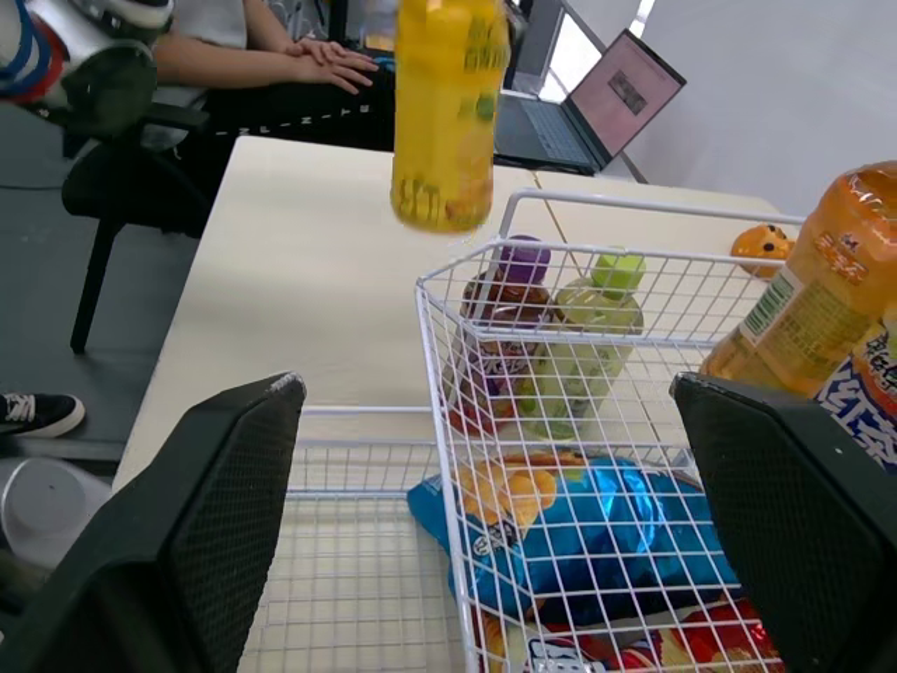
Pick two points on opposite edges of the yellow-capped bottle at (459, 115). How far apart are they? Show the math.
True size ≈ 4.7 cm
Edges: (397, 114), (493, 117)
Apparent size = √((493 − 397)² + (117 − 114)²) = 96 px
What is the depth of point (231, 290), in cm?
49.2
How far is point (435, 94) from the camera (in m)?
0.253
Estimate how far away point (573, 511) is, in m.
0.271
